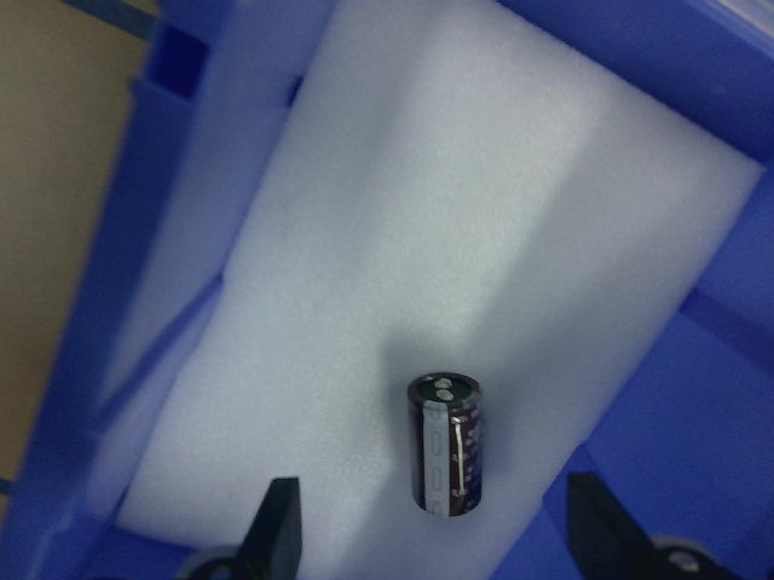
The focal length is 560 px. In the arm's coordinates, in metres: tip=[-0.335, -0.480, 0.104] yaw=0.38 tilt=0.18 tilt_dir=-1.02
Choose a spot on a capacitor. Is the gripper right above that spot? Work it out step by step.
Capacitor: pixel (444, 399)
Where the gripper would land: (410, 367)
Gap right in the image ≈ 0.013 m
Gap up in the image ≈ -0.006 m
Image right, in the arm's axes = (cos(yaw), sin(yaw)) = (cos(0.38), sin(0.38)) = (0.929, 0.371)
Image up, in the arm's axes = (-sin(yaw), cos(yaw)) = (-0.371, 0.929)
Move = gap right × image right + gap up × image up = 0.013 × (0.929, 0.371) + (-0.006) × (-0.371, 0.929) = (0.014, -0.001) m
Goal = tip + move = (-0.335, -0.480) + (0.014, -0.001) = (-0.321, -0.481) m
Distance to move = √(0.014² + (-0.001)²) = 0.014 m
Lined up (within 0.02 m)? 0.014 < 0.02, so yes
